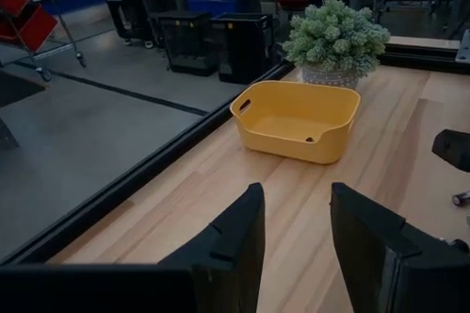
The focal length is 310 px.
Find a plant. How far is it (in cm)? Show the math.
Location: (336, 41)
Endpoints: (291, 23), (381, 53)
Apparent size = √((381 − 291)² + (53 − 23)²) = 95 px
Physical size ≈ 14.1 cm
Distance = focal length × physical size / apparent size = 310 × 14.1 / 95 = 46.0 cm
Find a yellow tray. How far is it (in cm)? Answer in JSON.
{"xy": [295, 115], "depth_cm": 45.1}
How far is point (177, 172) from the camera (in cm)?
39.1
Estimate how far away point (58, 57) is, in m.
3.629
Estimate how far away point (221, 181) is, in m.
0.367
